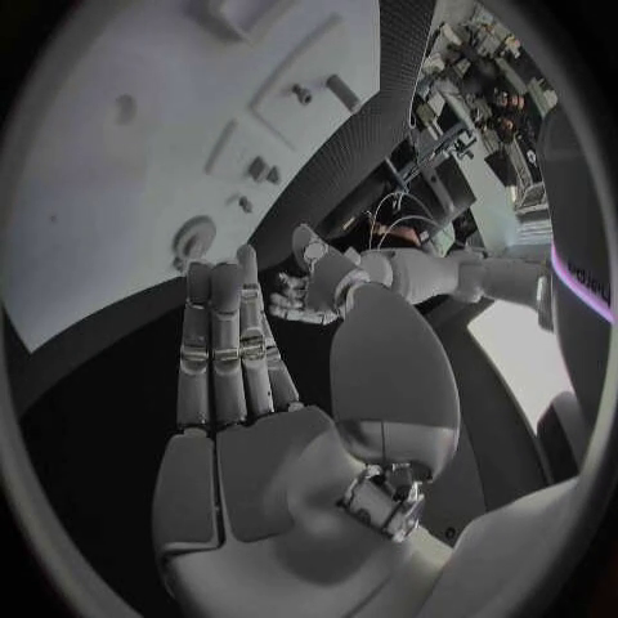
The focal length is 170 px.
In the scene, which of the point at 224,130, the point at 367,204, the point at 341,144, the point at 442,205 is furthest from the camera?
the point at 367,204

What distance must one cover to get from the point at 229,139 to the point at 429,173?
4.188 ft

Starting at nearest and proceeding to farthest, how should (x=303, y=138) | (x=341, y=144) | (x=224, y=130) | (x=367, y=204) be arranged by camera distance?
(x=224, y=130) → (x=303, y=138) → (x=341, y=144) → (x=367, y=204)

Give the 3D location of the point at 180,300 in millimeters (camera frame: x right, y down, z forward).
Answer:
(-263, -10, 307)

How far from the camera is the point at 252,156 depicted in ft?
0.55

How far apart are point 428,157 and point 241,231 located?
1262 millimetres

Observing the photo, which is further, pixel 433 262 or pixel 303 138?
pixel 433 262

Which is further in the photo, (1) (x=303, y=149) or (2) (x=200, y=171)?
(1) (x=303, y=149)

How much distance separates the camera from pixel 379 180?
1.10 metres

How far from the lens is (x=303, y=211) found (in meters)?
0.46

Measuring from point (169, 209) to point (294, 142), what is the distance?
17.0cm

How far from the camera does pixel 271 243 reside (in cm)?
48.8

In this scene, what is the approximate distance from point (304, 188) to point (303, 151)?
0.12 m

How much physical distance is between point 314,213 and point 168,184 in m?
0.48

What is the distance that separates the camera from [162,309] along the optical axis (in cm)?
26.7

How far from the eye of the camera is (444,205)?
2.736ft

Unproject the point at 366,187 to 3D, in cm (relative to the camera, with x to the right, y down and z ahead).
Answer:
(45.2, -71.9, 113.8)

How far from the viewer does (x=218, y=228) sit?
231mm

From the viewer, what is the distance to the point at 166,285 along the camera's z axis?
229mm

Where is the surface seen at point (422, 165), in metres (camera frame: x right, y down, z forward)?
(0.758, -0.735, 0.827)

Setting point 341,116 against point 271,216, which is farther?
point 271,216

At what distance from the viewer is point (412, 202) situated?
3.231ft

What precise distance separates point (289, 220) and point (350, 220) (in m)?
1.15
